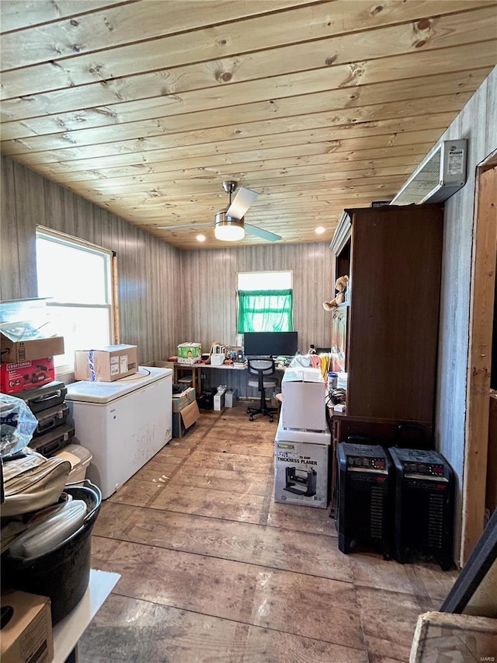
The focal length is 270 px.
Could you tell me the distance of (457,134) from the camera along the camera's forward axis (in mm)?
1591

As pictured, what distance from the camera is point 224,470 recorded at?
2.67 metres

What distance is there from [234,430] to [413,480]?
234 cm

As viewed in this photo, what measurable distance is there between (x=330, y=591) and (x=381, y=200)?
3.11 metres

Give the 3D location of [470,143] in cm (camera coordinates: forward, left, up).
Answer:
(148, -120, 102)

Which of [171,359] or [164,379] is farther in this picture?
[171,359]

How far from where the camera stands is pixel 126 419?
2422 millimetres

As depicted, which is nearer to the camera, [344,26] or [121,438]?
[344,26]

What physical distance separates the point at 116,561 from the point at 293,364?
206 cm

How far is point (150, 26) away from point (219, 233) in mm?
1344

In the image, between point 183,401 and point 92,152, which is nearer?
point 92,152

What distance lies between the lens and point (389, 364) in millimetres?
1921

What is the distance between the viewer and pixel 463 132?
1.53 m

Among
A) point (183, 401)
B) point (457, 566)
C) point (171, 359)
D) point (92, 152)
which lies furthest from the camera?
point (171, 359)

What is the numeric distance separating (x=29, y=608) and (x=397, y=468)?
1.78m

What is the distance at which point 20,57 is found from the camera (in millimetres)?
1204

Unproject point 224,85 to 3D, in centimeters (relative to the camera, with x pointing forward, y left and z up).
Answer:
(135, 12, 121)

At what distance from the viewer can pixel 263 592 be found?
148 centimetres

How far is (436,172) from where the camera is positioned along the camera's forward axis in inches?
68.4

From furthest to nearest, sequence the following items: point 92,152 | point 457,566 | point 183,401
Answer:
point 183,401 → point 92,152 → point 457,566

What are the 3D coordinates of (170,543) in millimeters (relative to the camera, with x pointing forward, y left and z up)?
(1806, 516, -1401)

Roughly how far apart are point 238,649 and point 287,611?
29 cm

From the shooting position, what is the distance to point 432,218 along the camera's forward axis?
1839 millimetres
